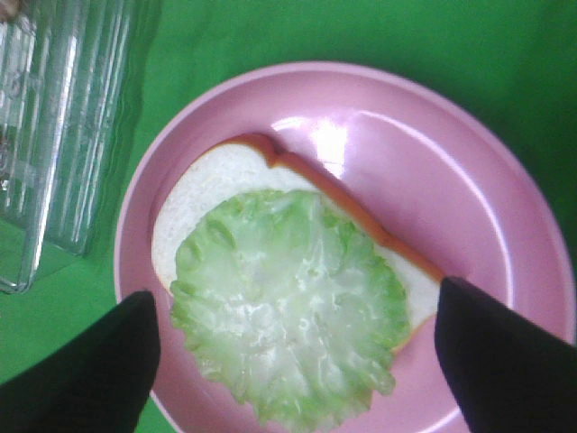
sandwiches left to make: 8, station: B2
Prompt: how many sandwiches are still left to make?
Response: 8 sandwiches

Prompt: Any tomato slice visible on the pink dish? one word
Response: No

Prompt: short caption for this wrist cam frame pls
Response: Sandwich being assembled on a plate

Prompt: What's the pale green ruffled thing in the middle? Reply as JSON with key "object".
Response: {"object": "lettuce"}

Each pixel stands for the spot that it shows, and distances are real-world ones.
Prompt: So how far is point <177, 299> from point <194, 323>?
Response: About 15 mm

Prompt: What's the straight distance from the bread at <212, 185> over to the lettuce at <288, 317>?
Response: About 76 mm

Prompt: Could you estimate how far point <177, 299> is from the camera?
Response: About 234 mm

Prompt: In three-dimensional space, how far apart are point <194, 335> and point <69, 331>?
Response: About 116 mm

